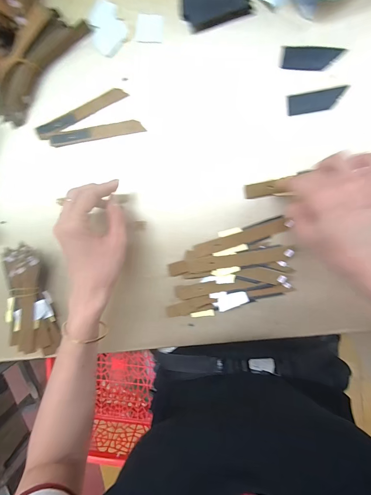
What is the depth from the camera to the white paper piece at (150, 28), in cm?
30.9
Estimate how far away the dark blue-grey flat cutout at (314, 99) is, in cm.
30.0
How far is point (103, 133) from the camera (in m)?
0.328
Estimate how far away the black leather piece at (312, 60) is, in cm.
29.5
